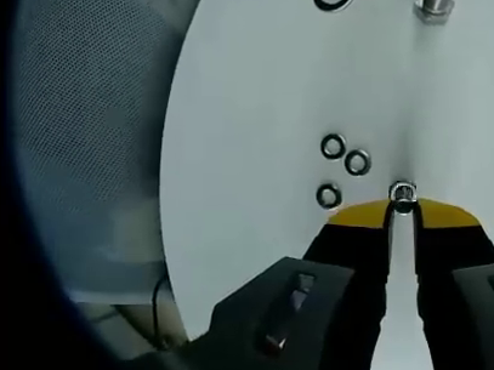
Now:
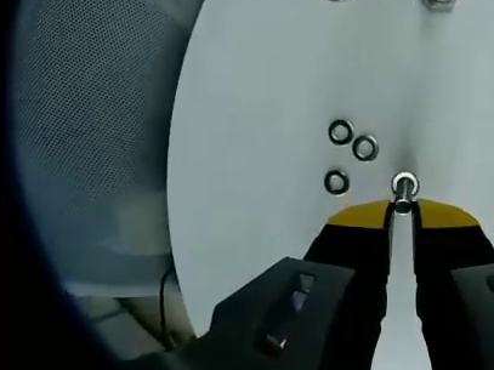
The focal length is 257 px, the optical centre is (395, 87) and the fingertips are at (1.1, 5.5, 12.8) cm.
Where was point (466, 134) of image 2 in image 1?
[462, 143]
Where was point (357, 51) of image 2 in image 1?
[350, 62]
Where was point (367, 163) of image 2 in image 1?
[359, 177]
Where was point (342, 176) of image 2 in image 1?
[335, 191]
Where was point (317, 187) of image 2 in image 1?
[310, 198]
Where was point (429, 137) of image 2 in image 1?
[424, 148]
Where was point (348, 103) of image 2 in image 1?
[342, 113]
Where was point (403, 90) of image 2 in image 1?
[397, 101]
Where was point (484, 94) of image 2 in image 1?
[479, 104]
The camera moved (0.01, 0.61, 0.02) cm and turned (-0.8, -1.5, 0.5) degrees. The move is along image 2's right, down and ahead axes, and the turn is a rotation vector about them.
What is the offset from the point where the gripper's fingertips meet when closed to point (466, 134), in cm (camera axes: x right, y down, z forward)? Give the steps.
In image 1: (462, 143)
Lens distortion: small
Without the rotation = (462, 143) rotated by (0.8, 1.5, -0.5) degrees = (470, 139)
Disparity in y = 139 - 134 = 5 px, too small to triangulate
Depth by eye ≈ 18.4 cm
Right of the camera ≈ 5.3 cm
Down from the camera ≈ 3.5 cm
Offset = (right, down, depth) - fingertips = (5.3, 3.5, 18.4) - (1.1, 5.5, 12.8) = (4.2, -2.0, 5.6) cm
Would the fingertips close on that exact spot? no
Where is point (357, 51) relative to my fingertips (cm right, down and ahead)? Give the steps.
In image 1: (350, 62)
Lens distortion: small
Without the rotation = (350, 62) rotated by (0.8, 1.5, -0.5) degrees = (357, 59)
Disparity in y = 59 - 51 = 8 px, too small to triangulate
Depth by eye ≈ 19.8 cm
Right of the camera = (x - centre x) · depth / focal length = (357 - 395) · 19.8 / 257 = -2.9 cm
Down from the camera = (y - centre y) · depth / focal length = (51 - 87) · 19.8 / 257 = -2.8 cm
Offset = (right, down, depth) - fingertips = (-2.9, -2.8, 19.8) - (1.1, 5.5, 12.8) = (-4.0, -8.3, 7.0) cm
Would the fingertips close on that exact spot? no
